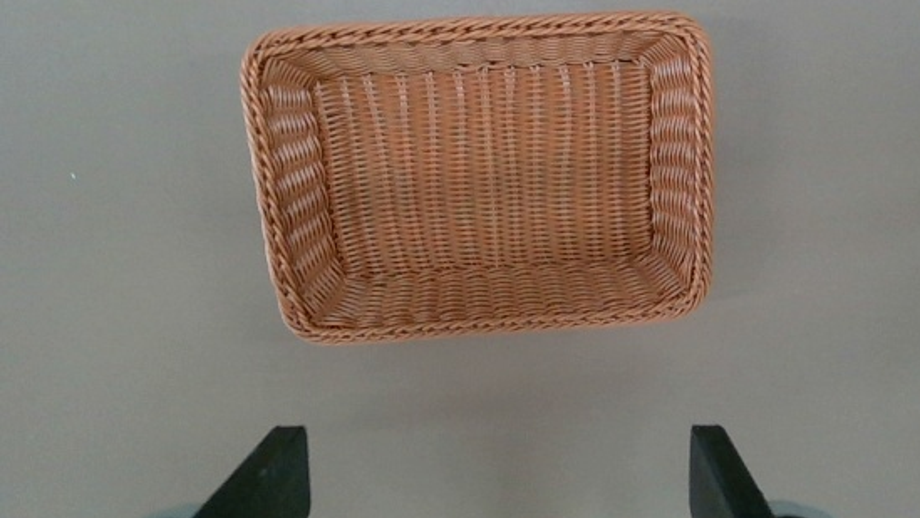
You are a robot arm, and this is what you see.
What's the biggest dimension of the brown basket in centimetres?
Lengthwise, the brown basket comes in at around 34.1 cm.
Looking at the brown basket, how wide is it in centimetres?
The breadth of the brown basket is about 23.8 cm.
Estimate the distance between the camera and the brown basket. (in centimetres)
Judging by eye, the brown basket is 54.6 cm from the camera.
